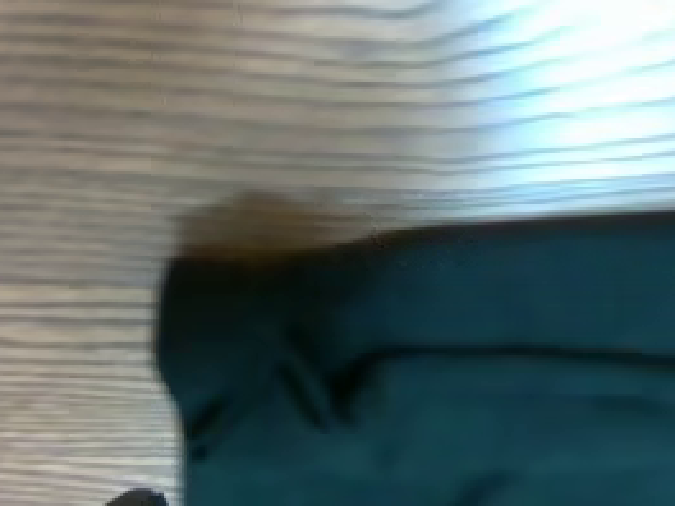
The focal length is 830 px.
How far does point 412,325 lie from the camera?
11.34 inches

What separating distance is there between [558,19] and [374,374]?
0.134 metres

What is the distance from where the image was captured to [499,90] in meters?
0.263

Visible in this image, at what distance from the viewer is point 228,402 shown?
29.3cm

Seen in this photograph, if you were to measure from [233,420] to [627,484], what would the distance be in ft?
0.485

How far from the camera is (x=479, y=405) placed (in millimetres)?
296

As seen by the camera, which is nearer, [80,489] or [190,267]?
[190,267]

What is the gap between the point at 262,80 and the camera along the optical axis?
269mm

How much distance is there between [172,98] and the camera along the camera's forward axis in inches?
10.75

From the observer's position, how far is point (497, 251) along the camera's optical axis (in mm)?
280

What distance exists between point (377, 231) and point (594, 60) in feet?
0.299

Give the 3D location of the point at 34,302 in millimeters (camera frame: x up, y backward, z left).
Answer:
(-17, -299, 99)

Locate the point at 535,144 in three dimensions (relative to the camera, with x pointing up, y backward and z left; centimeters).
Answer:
(3.6, -26.8, -6.6)

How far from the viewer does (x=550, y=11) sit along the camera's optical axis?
0.254m

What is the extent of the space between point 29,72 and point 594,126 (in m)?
0.178

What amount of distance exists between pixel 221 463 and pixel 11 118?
13.4 cm

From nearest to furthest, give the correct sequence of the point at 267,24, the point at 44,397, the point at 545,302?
the point at 267,24
the point at 545,302
the point at 44,397

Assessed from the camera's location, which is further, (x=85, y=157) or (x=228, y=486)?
(x=228, y=486)

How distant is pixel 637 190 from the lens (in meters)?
0.270

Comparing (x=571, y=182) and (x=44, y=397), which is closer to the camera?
(x=571, y=182)

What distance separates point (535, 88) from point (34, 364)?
0.640ft

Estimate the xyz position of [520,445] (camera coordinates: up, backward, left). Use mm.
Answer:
(-71, -301, -68)

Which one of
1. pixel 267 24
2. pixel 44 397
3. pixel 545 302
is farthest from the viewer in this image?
pixel 44 397
